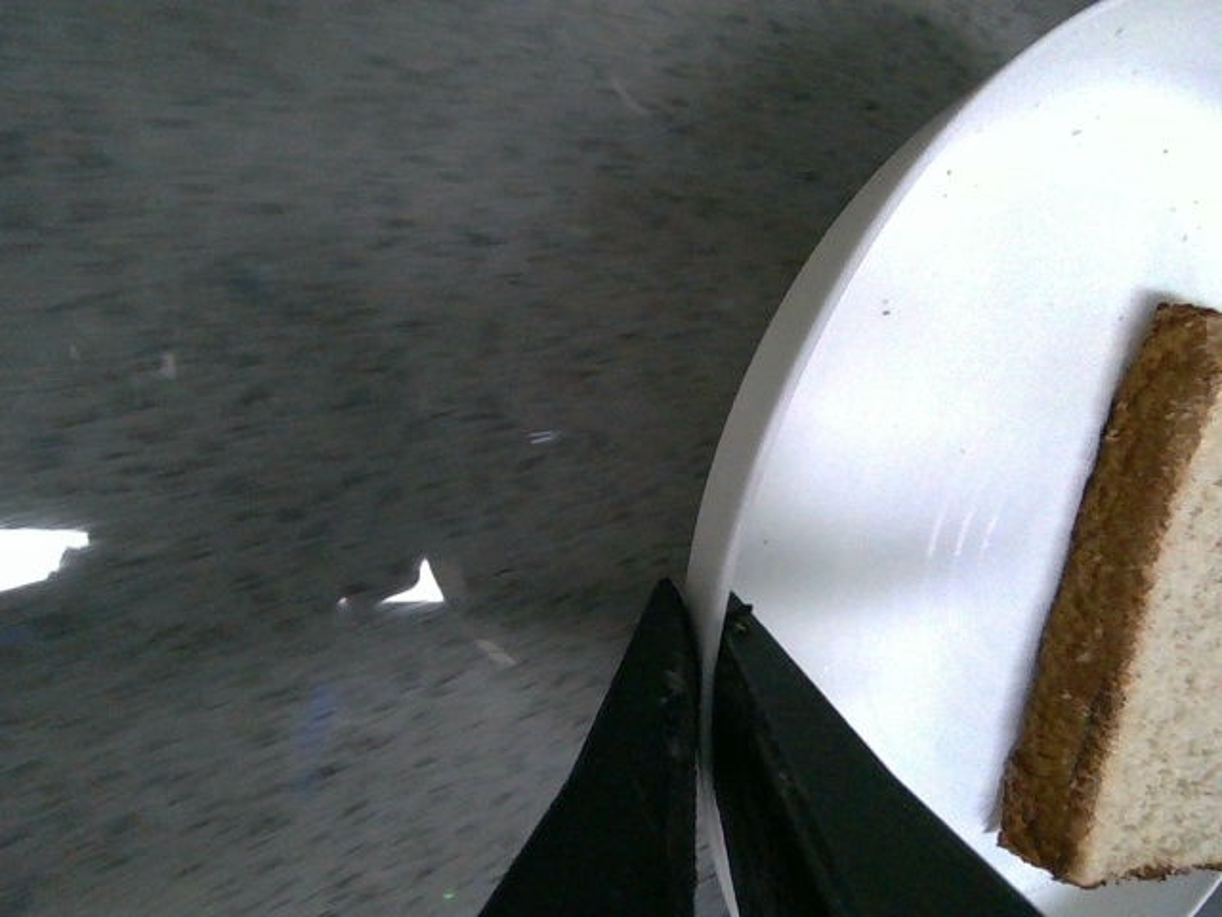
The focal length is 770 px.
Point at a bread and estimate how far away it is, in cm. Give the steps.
Position in the image: (1127, 631)
Edges: (1111, 407), (1111, 879)
Apparent size = 879 - 407 = 472 px
Actual size: about 9.3 cm
Distance = focal length * actual size / apparent size = 770 * 9.3 / 472 = 15.2 cm
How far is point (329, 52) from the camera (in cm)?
11.9
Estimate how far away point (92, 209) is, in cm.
10.7
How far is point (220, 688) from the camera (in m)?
0.121
